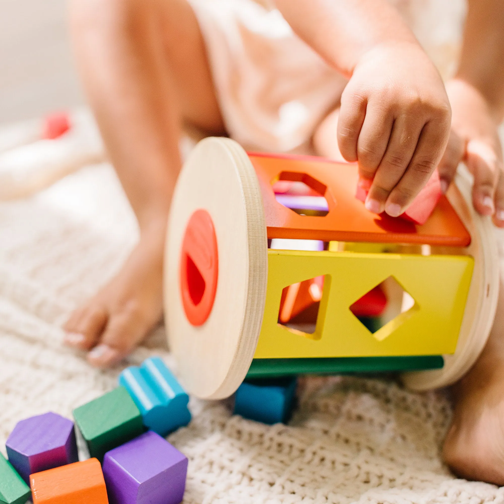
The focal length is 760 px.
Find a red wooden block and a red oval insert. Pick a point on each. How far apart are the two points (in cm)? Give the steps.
Red wooden block: pixel (418, 202), depth ≈ 36.6 cm
Red oval insert: pixel (199, 267), depth ≈ 38.4 cm
Offset across the image ≈ 11.2 cm
Depth offset = 38.4 - 36.6 = 1.8 cm
Total distance = √(offset across the image² + depth offset²) = √(11.2² + 1.8²) = 11.3 cm
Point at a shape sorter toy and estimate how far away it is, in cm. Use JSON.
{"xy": [338, 271], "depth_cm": 35.6}
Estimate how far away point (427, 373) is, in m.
0.405
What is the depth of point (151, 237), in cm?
47.4
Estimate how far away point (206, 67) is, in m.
0.530
